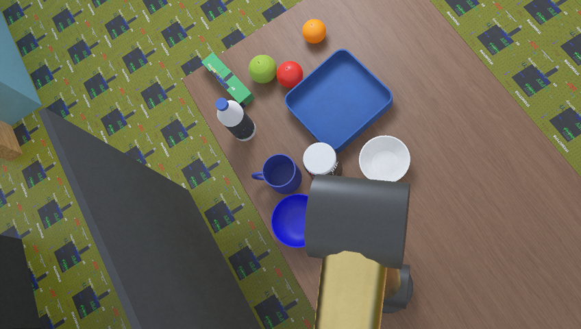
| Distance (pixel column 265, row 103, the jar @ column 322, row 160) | 0.3m. |
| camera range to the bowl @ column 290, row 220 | 1.3m. |
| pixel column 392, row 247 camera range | 0.5m. |
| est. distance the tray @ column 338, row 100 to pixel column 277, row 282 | 0.9m. |
